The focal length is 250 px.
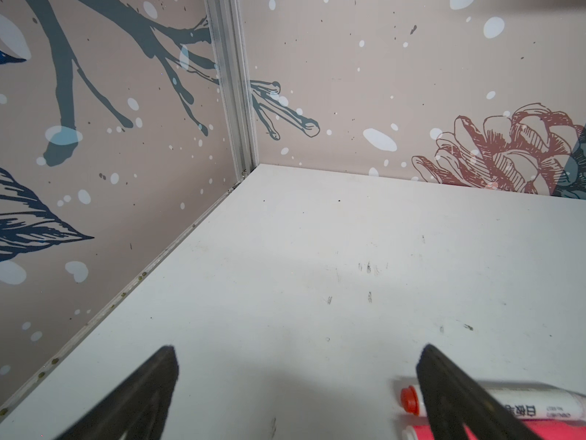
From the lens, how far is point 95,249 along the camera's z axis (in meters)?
0.29

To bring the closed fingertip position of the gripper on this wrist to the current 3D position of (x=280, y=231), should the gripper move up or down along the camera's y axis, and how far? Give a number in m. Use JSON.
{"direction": "up", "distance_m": 0.035}

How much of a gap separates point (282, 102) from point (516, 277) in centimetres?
42.3

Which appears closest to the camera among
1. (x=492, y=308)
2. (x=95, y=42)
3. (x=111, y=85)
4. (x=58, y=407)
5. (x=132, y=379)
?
(x=132, y=379)

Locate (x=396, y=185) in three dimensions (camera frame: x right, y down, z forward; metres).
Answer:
(0.172, -0.054, 0.410)

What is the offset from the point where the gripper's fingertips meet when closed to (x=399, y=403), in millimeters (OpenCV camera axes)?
(75, 71, 81)

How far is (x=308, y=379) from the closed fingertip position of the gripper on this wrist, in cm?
11.5

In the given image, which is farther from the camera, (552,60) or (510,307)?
(552,60)

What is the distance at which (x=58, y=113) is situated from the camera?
237 mm

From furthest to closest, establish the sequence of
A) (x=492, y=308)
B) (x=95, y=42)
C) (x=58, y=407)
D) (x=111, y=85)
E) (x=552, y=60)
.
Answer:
1. (x=552, y=60)
2. (x=111, y=85)
3. (x=95, y=42)
4. (x=492, y=308)
5. (x=58, y=407)

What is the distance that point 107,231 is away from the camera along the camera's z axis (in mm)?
298

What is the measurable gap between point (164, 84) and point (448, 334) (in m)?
0.43

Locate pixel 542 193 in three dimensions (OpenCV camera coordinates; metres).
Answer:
(0.413, -0.041, 0.405)

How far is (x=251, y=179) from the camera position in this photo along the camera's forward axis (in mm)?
450

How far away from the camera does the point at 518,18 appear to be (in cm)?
32.0

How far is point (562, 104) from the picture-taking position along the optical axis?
348mm

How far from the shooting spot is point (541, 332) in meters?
0.21

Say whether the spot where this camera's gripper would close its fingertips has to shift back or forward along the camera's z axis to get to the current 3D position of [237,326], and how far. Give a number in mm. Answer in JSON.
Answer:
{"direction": "forward", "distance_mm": 132}

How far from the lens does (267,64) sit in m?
0.44

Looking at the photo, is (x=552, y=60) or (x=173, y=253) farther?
(x=552, y=60)

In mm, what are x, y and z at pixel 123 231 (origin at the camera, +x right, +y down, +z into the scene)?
(-216, 14, 317)

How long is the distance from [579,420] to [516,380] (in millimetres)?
33

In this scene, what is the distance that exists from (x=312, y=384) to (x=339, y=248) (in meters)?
0.15

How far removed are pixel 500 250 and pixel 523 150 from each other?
0.21 m

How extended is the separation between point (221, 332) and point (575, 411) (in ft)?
0.84

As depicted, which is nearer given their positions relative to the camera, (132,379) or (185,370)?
(132,379)

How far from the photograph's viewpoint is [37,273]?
9.46 inches
